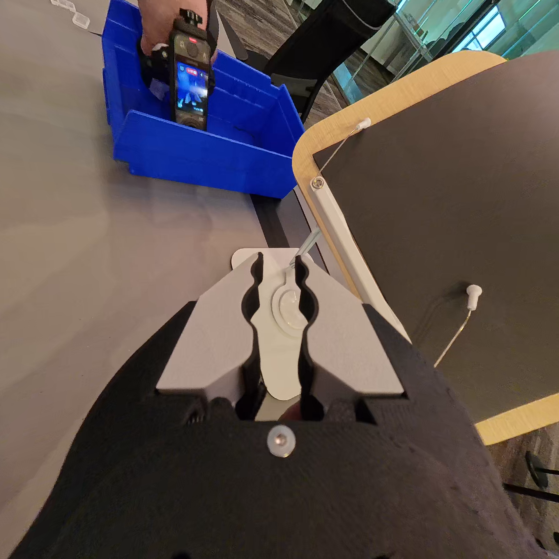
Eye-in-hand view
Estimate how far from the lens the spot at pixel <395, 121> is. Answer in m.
0.241 metres from the camera.

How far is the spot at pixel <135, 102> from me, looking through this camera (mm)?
Somewhere near 380 millimetres.

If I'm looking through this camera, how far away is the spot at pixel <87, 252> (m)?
That's 0.261 metres.

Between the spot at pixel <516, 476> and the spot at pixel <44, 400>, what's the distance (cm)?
Around 289.7 centimetres.

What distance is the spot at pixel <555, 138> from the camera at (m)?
The depth is 0.218 metres.

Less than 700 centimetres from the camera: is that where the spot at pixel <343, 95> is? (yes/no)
Yes

